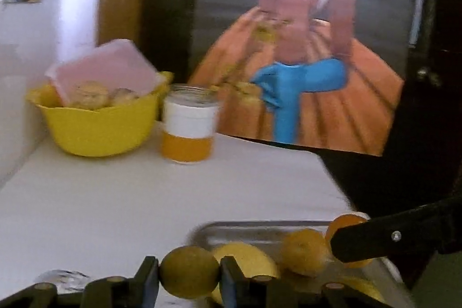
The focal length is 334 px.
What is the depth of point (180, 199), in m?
0.413
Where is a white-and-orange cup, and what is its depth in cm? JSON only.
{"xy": [188, 124], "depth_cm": 46.6}
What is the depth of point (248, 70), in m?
0.777
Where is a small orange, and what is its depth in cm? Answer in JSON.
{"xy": [304, 250], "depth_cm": 29.4}
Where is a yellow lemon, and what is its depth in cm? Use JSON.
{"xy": [251, 258], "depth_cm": 25.4}
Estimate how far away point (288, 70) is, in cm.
77.1
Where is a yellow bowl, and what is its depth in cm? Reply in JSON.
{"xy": [101, 128], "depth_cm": 42.8}
